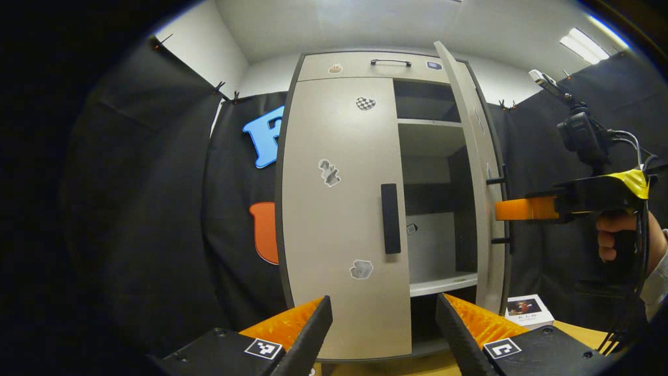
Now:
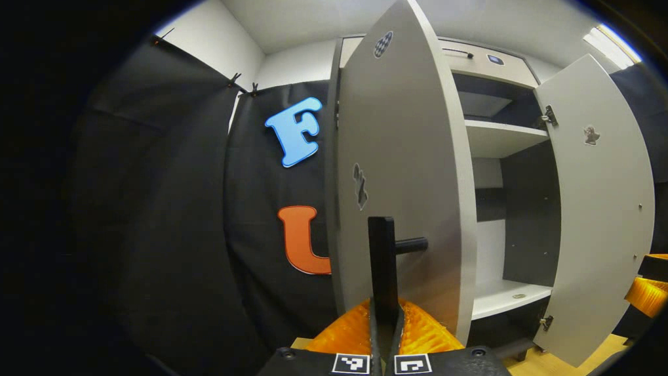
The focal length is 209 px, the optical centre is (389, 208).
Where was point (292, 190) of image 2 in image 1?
[262, 189]
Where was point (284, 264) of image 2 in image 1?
[253, 256]
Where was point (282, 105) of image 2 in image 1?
[258, 112]
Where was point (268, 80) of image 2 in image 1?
[249, 88]
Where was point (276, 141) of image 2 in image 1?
[251, 145]
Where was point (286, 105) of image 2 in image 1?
[262, 113]
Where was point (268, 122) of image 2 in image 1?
[245, 127]
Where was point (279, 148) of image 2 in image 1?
[254, 151]
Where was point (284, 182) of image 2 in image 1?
[256, 182]
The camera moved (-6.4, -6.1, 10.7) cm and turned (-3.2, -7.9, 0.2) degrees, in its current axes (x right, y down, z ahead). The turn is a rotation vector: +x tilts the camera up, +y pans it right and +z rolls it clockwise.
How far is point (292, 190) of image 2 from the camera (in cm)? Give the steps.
Same point in image 1: (262, 189)
Lens distortion: too large to triangulate
Depth ≈ 71.6 cm
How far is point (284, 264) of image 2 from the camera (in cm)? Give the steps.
Same point in image 1: (253, 256)
Lens distortion: too large to triangulate
Depth ≈ 69.4 cm
